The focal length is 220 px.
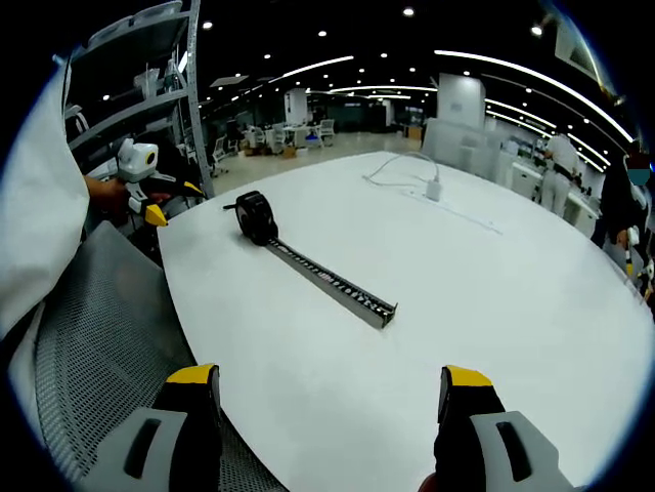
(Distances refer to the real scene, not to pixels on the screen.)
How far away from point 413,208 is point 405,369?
0.379 metres

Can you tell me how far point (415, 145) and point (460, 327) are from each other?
5.272m

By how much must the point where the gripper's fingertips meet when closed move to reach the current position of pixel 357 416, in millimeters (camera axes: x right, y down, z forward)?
(20, 71, 25)

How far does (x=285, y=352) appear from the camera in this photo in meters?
0.204

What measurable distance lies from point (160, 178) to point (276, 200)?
283 millimetres

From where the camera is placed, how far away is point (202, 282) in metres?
0.284

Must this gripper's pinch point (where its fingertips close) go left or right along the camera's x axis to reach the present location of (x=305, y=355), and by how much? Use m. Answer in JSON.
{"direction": "left", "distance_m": 0.028}

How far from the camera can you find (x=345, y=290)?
0.846ft

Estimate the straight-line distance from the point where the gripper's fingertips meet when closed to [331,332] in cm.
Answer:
9.8

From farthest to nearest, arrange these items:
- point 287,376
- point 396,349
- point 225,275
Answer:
point 225,275 > point 396,349 > point 287,376

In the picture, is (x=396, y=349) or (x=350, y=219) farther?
(x=350, y=219)

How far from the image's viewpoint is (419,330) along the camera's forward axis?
218mm

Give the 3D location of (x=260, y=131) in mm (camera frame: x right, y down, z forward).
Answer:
(-1437, -2698, 3793)

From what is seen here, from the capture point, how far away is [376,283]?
11.00 inches

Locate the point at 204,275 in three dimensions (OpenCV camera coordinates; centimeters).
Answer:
(-19.4, 2.2, 29.7)

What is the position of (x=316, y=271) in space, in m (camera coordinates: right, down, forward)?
(-0.017, 0.014, 0.291)

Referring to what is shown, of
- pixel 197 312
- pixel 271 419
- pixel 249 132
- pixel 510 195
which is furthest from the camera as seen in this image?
pixel 249 132

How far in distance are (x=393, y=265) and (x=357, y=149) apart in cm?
411.2

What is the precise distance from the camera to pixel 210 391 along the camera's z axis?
7.5 cm

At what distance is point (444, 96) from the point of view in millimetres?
2963

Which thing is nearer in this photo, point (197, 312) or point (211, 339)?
point (211, 339)

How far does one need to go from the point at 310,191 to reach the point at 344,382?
47.5 centimetres

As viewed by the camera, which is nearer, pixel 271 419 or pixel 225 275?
pixel 271 419

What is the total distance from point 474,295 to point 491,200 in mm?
517

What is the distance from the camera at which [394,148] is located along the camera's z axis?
12.936 ft

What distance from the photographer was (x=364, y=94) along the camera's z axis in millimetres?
4382

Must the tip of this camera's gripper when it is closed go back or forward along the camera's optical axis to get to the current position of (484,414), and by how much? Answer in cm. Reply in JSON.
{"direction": "back", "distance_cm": 7.1}
